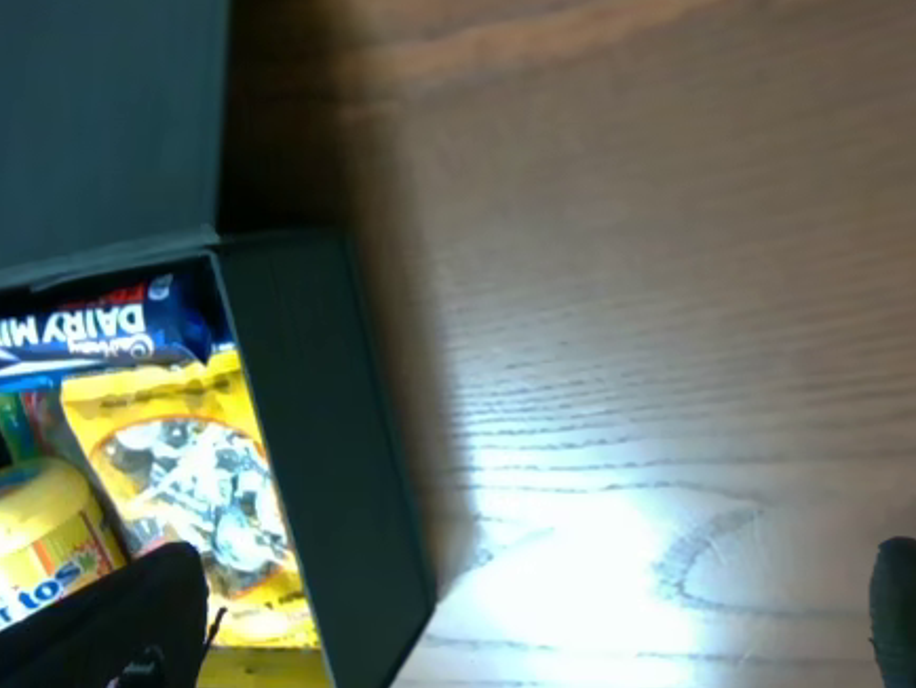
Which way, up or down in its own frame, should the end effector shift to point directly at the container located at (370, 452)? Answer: down
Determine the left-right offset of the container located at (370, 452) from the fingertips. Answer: 6.6 cm left
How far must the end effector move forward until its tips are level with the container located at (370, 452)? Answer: 16.3 cm
